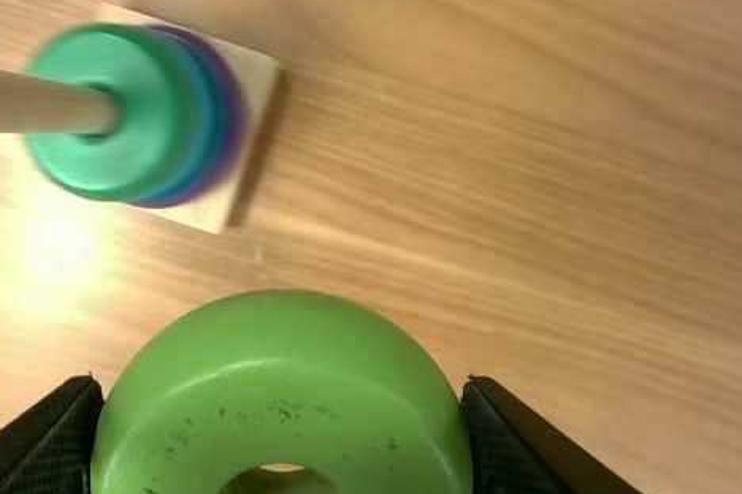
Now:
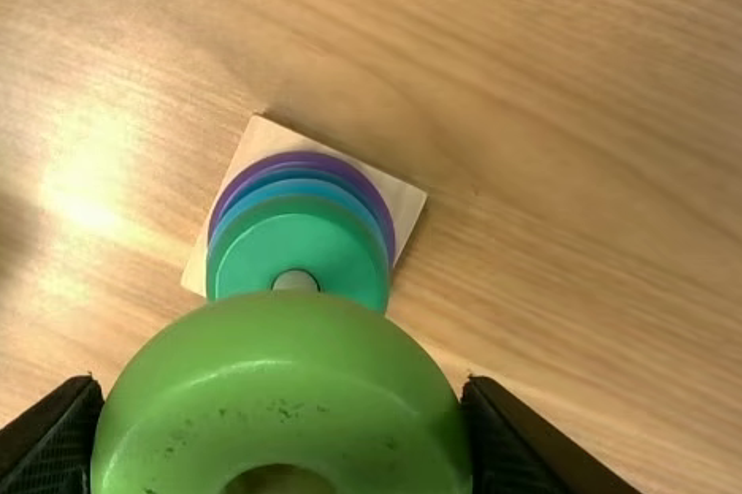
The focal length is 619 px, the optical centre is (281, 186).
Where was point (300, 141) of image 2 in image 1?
[149, 23]
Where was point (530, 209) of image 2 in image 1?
[389, 73]
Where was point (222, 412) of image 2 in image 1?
moved
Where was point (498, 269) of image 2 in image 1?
[367, 137]
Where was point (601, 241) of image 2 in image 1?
[464, 97]
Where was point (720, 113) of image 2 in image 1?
out of view
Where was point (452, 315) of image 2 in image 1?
[328, 189]
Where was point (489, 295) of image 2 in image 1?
[361, 164]
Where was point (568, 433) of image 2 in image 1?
[461, 298]
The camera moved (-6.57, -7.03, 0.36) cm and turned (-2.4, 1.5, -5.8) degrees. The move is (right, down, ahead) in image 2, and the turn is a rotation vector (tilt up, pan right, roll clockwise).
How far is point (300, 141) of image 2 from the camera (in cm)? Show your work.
Match in image 1: (149, 23)
Lens distortion: small
Without the rotation = (149, 23) rotated by (2.4, -1.5, 5.8) degrees = (149, -20)
Shift in y = -20 − 141 = -161 px
Pixels from centre = -20 − 186 = -206 px
Depth = (focal length × move down − pixels from centre × move ahead) ÷ shift = (619 × (-7.03) − (-206) × 0.36) ÷ (-161) = (-4351.57 − (-74.16)) ÷ (-161) = -4277.41 ÷ (-161) = 26.6 cm
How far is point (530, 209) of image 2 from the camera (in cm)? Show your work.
Match in image 1: (389, 73)
Lens distortion: small
Without the rotation = (389, 73) rotated by (2.4, -1.5, 5.8) degrees = (385, 57)
Shift in y = 57 − 209 = -152 px
Pixels from centre = 57 − 186 = -129 px
Depth = (focal length × move down − pixels from centre × move ahead) ÷ shift = (619 × (-7.03) − (-129) × 0.36) ÷ (-152) = (-4351.57 − (-46.44)) ÷ (-152) = -4305.13 ÷ (-152) = 28.3 cm
